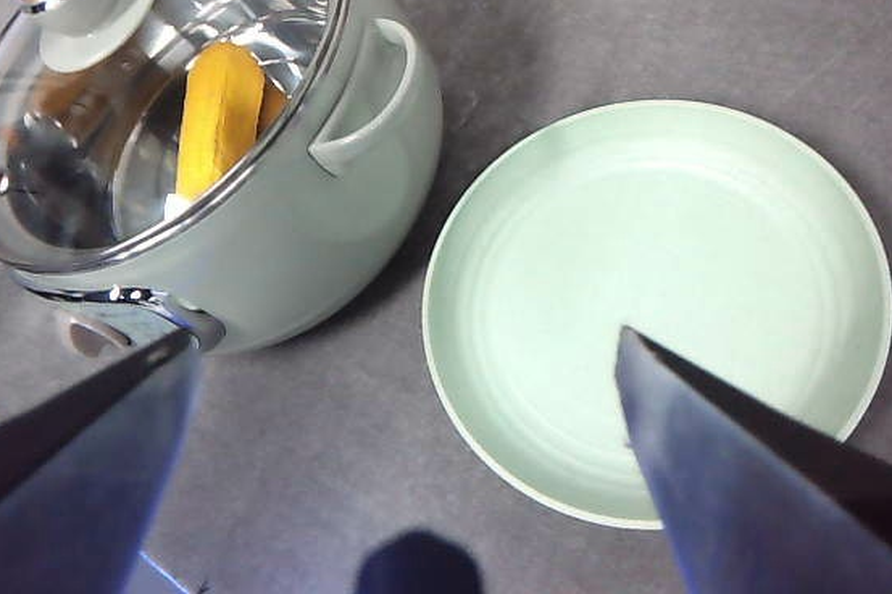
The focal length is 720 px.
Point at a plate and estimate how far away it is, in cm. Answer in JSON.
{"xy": [679, 221], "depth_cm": 35.3}
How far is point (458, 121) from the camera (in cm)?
44.6
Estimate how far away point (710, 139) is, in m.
0.354
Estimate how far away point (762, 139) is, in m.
0.337
